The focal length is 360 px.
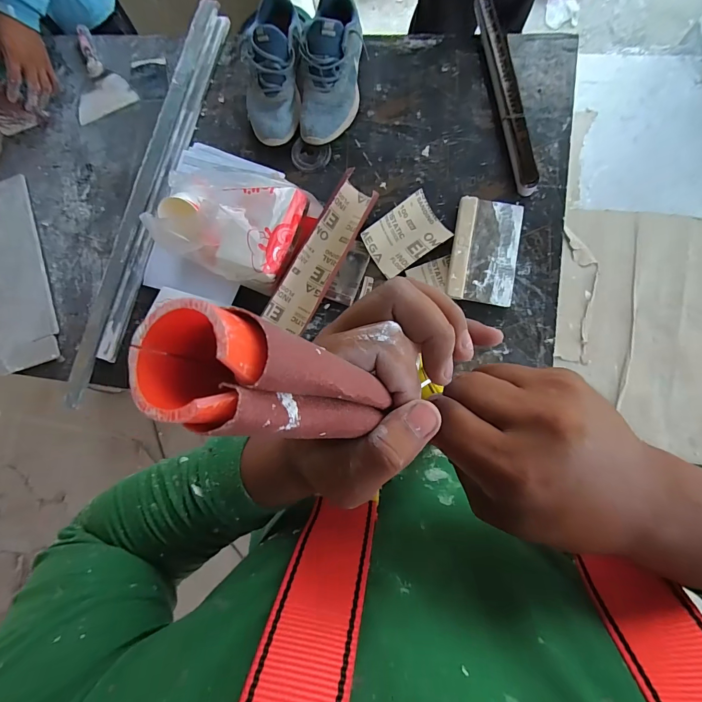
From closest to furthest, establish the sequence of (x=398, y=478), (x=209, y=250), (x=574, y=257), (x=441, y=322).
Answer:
(x=441, y=322) < (x=398, y=478) < (x=209, y=250) < (x=574, y=257)

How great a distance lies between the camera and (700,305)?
1.34 m

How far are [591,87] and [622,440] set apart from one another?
1869 millimetres

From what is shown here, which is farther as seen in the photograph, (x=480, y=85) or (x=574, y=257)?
(x=574, y=257)

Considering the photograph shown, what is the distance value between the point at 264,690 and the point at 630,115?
1.96 metres

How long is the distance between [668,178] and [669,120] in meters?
0.21

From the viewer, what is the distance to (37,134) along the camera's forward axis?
78.0 cm

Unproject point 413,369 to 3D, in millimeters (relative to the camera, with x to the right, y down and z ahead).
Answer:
(29, 8, 168)

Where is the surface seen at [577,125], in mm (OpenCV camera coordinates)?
(891, -895, 1446)

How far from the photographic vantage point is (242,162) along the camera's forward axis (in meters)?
0.73

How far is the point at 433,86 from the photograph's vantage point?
712 millimetres

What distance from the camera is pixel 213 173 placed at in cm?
65.8

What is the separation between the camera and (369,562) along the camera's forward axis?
0.712 feet

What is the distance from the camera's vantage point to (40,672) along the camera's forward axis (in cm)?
17.9

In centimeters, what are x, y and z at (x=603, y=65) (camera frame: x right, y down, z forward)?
(100.7, -114.7, 146.0)

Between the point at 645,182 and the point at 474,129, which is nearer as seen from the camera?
the point at 474,129

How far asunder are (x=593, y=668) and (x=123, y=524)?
0.995 ft

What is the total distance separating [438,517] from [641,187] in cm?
172.5

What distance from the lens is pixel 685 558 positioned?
18.6 cm

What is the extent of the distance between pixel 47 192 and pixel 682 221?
199.8 centimetres

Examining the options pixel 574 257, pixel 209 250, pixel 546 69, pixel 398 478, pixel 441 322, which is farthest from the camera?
pixel 574 257

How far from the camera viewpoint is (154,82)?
0.77 metres

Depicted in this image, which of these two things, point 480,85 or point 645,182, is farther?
point 645,182
